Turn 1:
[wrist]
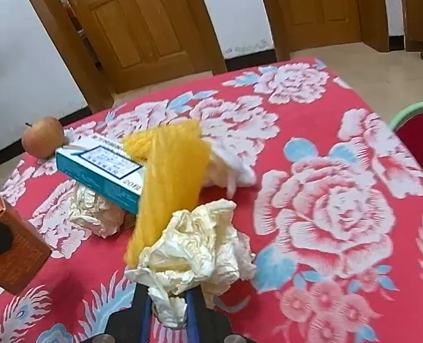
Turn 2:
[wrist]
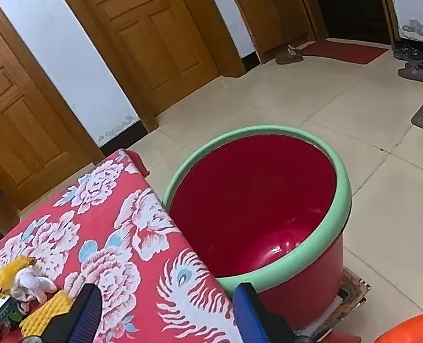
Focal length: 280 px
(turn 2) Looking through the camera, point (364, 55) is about 1.85 m away.
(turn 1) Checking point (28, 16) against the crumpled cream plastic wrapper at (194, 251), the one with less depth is the crumpled cream plastic wrapper at (194, 251).
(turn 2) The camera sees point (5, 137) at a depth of 1.71 m.
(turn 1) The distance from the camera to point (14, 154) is 1.95 m.
